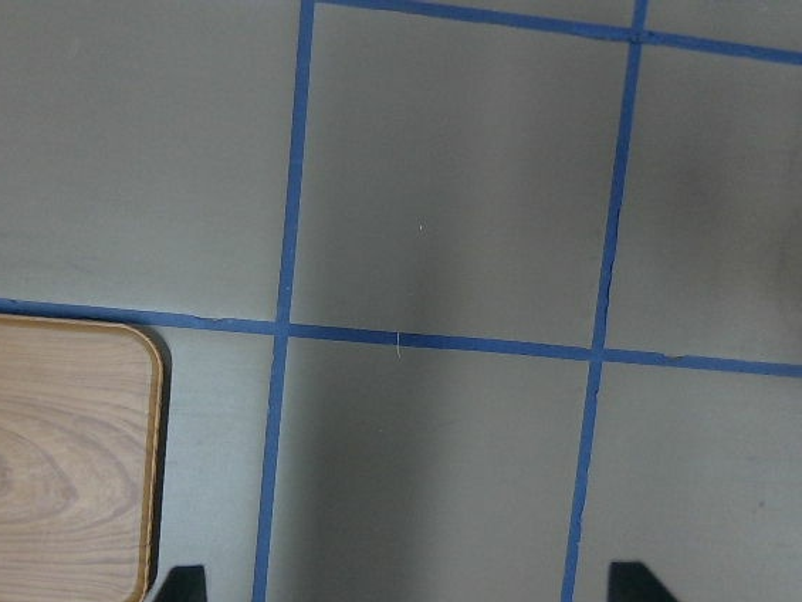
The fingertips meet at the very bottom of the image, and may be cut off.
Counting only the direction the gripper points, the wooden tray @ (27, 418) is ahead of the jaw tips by 31.3cm.
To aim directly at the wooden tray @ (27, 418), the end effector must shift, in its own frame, down.
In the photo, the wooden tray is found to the left of the gripper.
